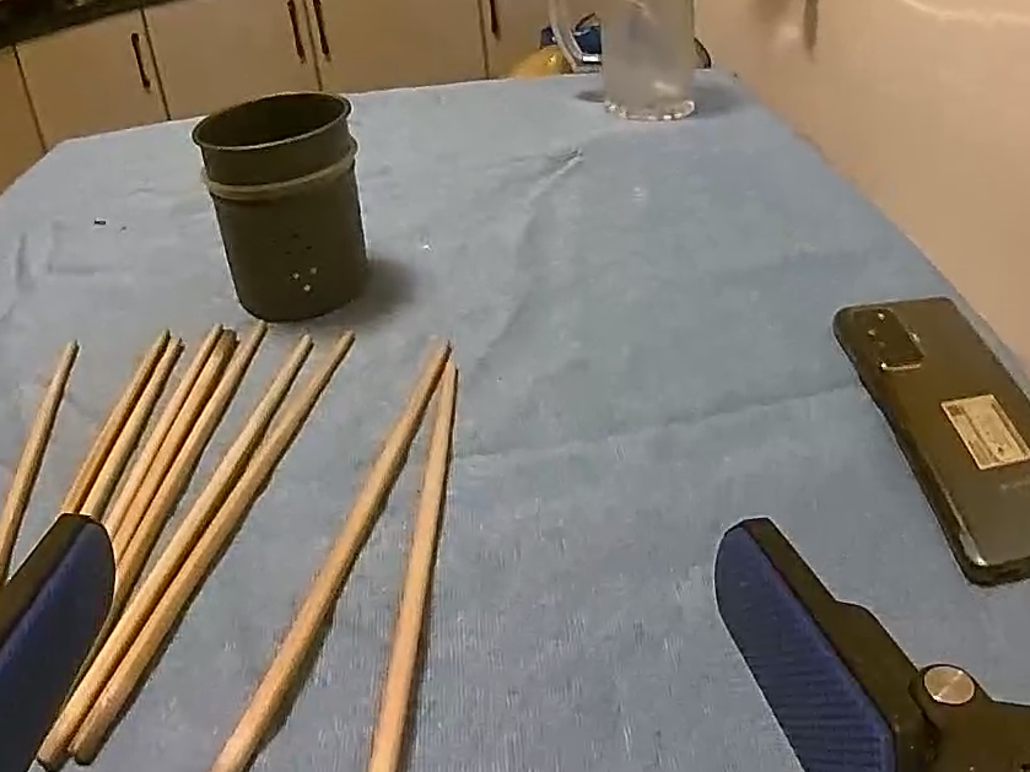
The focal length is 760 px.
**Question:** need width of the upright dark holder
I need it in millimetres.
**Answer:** Around 73 mm, I'd say.

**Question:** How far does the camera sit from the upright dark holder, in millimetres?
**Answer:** 364 mm or so.

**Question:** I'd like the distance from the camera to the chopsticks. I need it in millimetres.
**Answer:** Maybe 278 mm.

